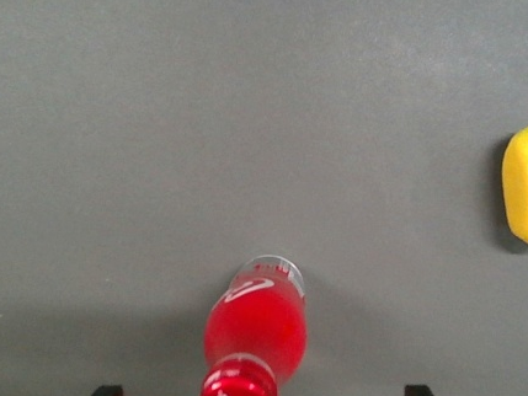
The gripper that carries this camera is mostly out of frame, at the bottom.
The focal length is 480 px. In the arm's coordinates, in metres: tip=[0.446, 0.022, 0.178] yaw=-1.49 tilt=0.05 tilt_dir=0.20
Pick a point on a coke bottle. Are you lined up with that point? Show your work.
Coke bottle: pixel (256, 335)
Going straight down, the gripper lands at: (261, 382)
Error right in the picture ≈ -0.005 m
Error up in the picture ≈ 0.005 m
Picture right, in the arm's axes = (cos(yaw), sin(yaw)) = (cos(-1.49), sin(-1.49)) = (0.081, -0.997)
Picture up, in the arm's axes = (-sin(yaw), cos(yaw)) = (0.997, 0.081)
Move = error right × picture right + error up × picture up = -0.005 × (0.081, -0.997) + 0.005 × (0.997, 0.081) = (0.005, 0.005) m
New position = tip + move = (0.446, 0.022) + (0.005, 0.005) = (0.451, 0.027) m
Length of the move = √(0.005² + 0.005²) = 0.007 m
Lined up (within 0.02 m)? 0.007 < 0.02, so yes
